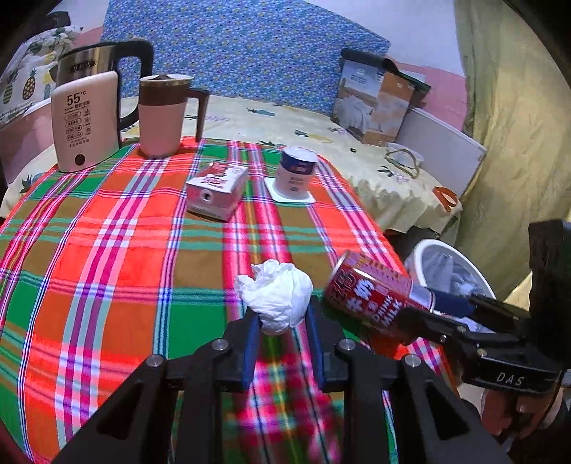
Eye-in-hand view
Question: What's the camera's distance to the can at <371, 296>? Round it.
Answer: about 6 inches

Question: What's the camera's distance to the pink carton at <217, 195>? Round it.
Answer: about 8 inches

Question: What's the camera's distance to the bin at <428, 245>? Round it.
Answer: about 12 inches

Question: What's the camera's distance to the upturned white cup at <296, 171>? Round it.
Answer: about 10 inches

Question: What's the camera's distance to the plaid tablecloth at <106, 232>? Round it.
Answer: about 7 inches

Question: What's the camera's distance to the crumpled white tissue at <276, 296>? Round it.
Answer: about 4 inches

